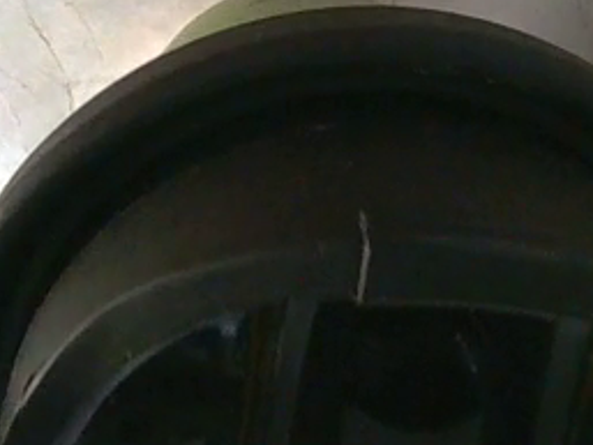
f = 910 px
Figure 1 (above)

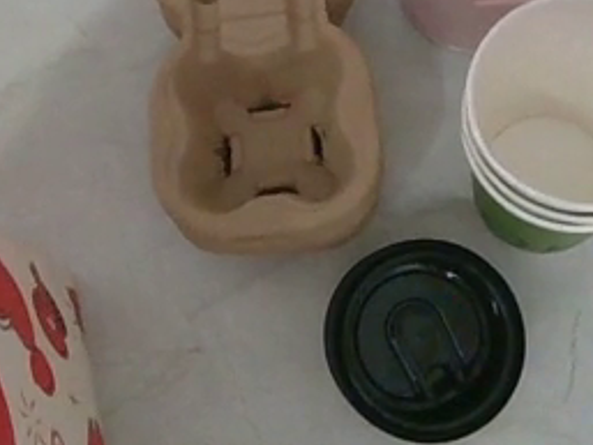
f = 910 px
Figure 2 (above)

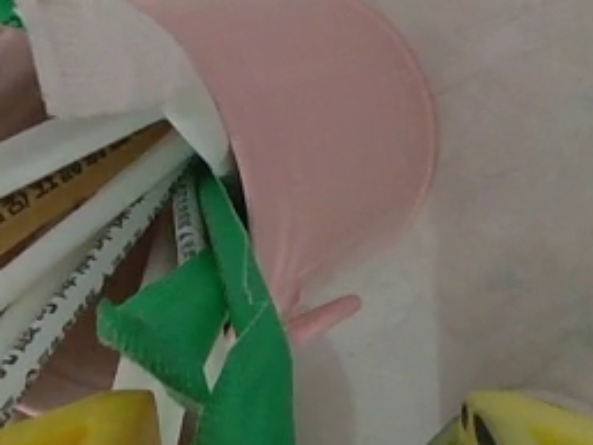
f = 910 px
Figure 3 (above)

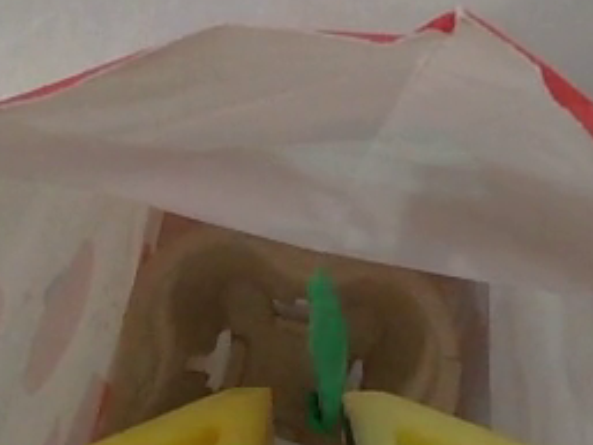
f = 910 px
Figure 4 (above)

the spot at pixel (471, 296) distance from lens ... 29 centimeters
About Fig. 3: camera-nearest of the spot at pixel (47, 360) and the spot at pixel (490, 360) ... the spot at pixel (47, 360)
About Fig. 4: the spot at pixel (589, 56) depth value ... 34 centimeters
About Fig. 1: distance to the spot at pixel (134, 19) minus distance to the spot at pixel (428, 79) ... 9 centimeters
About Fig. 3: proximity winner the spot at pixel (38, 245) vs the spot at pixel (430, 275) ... the spot at pixel (38, 245)
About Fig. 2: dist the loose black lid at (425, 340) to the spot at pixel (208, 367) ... 11 centimeters
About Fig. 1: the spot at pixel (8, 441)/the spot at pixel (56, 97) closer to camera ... the spot at pixel (8, 441)
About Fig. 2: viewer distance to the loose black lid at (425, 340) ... 44 centimeters
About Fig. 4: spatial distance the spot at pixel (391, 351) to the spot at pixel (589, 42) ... 14 centimeters
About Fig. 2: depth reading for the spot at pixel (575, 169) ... 44 centimeters
